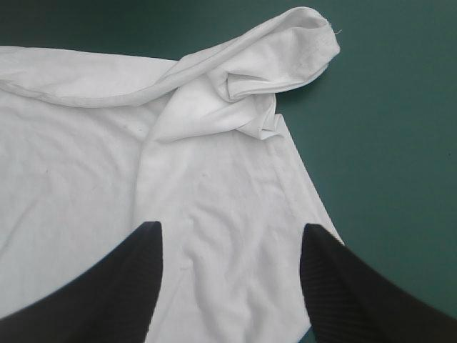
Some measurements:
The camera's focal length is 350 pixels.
1. I need to know whether the cloth at (116, 142) is less than 10 centimetres from the hand's fingertips.
a: No
b: Yes
a: No
